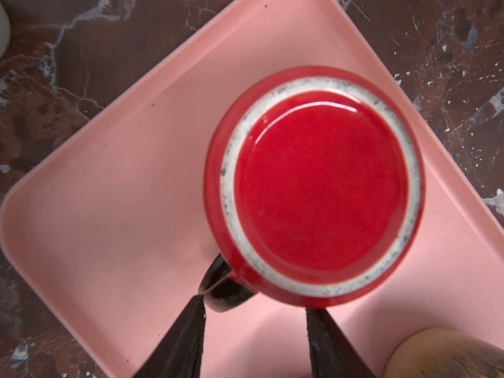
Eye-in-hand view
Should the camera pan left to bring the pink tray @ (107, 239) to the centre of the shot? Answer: Yes.
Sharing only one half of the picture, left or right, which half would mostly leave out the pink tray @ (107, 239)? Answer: Right.
